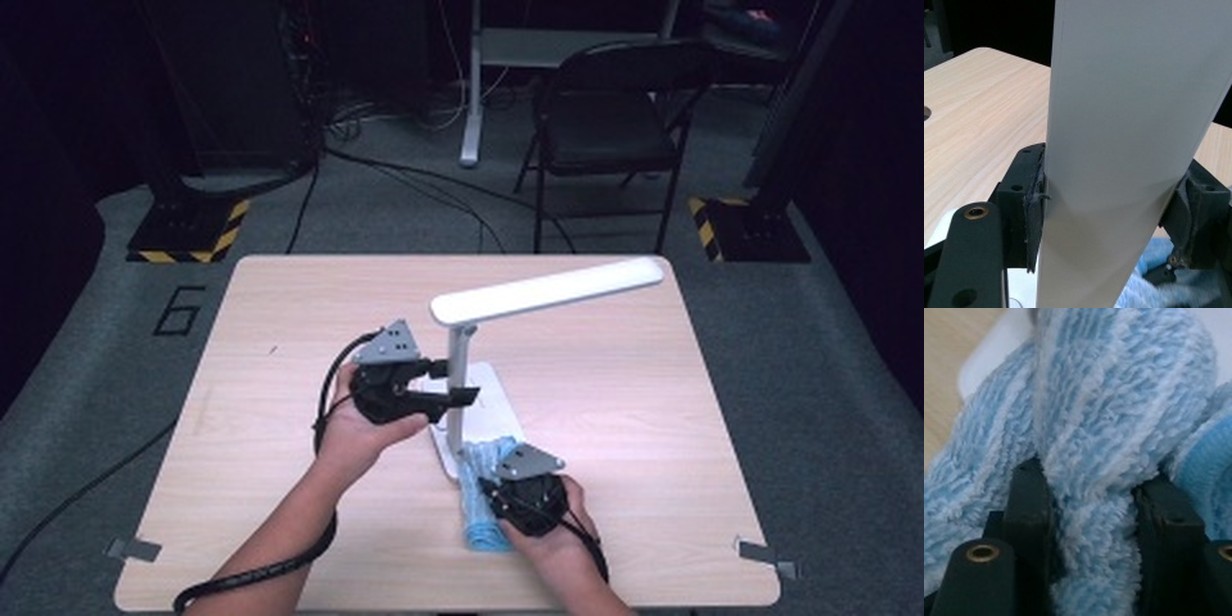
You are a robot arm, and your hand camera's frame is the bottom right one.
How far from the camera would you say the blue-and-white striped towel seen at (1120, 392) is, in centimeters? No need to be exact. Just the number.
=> 9
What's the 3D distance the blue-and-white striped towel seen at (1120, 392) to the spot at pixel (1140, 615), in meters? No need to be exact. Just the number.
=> 0.05
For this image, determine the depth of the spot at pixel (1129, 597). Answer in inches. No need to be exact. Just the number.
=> 3
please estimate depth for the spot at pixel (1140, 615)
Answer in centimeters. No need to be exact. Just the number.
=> 8
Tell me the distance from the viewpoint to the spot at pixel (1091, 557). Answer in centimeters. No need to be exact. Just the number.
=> 8
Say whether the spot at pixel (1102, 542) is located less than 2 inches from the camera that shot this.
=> no
